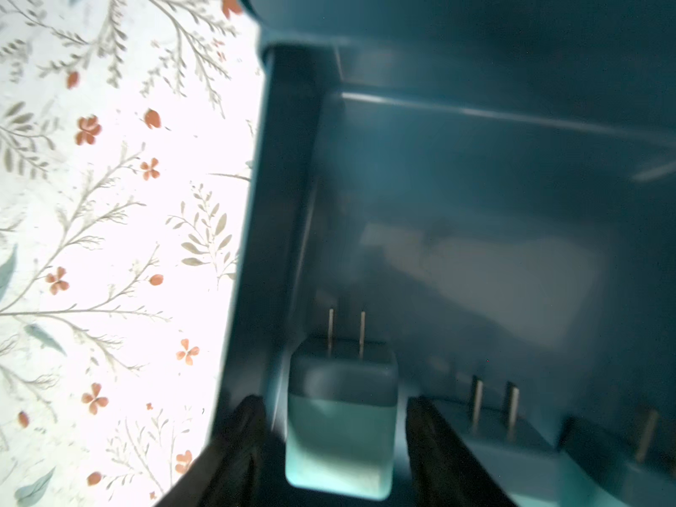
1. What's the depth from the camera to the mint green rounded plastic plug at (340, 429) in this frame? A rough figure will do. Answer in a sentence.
The z-distance from the camera to the mint green rounded plastic plug at (340, 429) is 4 inches.
